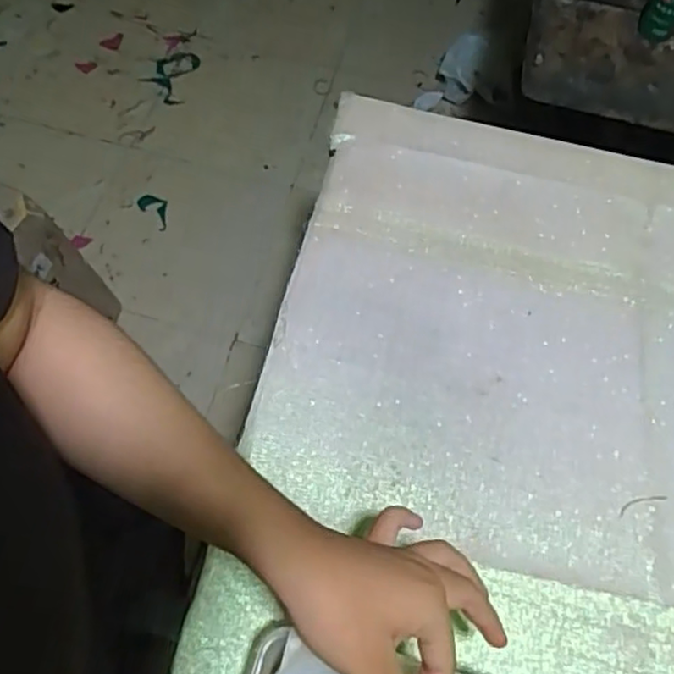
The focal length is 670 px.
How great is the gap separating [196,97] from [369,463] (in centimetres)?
131.5

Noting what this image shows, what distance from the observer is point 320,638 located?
347mm

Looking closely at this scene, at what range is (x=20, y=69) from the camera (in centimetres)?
159.2

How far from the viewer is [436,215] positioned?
64.2 cm

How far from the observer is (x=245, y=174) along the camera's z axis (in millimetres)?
1530

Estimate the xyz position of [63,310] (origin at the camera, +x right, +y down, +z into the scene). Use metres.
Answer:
(-0.147, -0.017, 0.365)

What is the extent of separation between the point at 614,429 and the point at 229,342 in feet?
3.053

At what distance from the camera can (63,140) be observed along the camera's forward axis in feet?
5.113

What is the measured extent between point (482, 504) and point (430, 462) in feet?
0.162

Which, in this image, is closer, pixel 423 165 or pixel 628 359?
pixel 628 359

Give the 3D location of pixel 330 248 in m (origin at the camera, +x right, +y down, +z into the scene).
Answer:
(-0.006, -0.086, 0.627)

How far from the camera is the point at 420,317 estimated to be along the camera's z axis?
0.601 m

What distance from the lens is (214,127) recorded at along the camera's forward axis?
1.576 metres

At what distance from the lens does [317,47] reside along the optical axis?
1.735m

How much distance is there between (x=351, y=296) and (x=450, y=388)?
0.386 feet

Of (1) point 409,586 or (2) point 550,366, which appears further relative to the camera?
(2) point 550,366

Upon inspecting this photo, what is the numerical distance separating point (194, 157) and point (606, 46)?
1.032m

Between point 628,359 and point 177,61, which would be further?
point 177,61

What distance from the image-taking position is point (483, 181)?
25.71 inches

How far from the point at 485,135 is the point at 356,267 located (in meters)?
0.205

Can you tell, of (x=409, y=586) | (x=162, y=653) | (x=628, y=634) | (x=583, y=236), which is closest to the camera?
(x=409, y=586)

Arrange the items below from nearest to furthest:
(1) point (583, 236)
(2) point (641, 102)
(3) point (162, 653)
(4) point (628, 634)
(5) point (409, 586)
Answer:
1. (5) point (409, 586)
2. (3) point (162, 653)
3. (4) point (628, 634)
4. (1) point (583, 236)
5. (2) point (641, 102)

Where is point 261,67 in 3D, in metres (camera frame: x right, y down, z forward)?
(-0.198, -0.705, 1.677)
